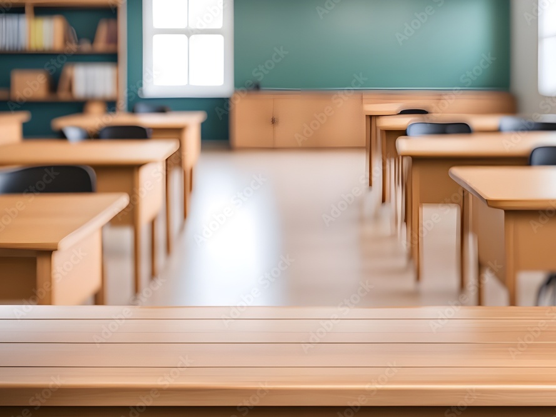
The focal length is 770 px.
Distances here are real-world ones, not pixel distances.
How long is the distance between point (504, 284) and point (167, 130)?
3821mm

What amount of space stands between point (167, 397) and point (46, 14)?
10.7 meters

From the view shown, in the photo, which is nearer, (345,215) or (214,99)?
(345,215)

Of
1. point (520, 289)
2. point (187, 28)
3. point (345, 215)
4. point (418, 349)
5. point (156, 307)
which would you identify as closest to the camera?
point (418, 349)

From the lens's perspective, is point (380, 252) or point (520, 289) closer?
point (520, 289)

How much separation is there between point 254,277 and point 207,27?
8.01m

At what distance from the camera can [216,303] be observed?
10.4 feet

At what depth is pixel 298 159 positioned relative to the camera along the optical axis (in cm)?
929

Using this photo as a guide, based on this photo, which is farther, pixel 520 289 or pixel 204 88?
pixel 204 88

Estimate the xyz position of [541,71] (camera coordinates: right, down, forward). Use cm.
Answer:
(321, -167, 934)

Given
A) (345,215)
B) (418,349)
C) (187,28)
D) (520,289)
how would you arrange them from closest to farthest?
1. (418,349)
2. (520,289)
3. (345,215)
4. (187,28)

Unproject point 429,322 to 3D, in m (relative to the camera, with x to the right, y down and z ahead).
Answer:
(0.21, 0.16, 1.06)

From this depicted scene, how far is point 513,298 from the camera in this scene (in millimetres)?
2133

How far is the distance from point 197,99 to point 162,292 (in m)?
8.10

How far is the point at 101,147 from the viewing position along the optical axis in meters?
3.74

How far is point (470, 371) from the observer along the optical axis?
2.86 feet

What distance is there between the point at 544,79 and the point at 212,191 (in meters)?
4.84

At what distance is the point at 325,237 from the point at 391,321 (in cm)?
354

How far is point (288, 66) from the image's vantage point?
36.7ft

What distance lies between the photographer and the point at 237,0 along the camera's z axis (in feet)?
36.2

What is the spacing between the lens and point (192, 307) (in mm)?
1184

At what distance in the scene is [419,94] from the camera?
35.4 feet

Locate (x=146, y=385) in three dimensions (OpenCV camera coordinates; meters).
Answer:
(-0.14, 0.19, 0.83)
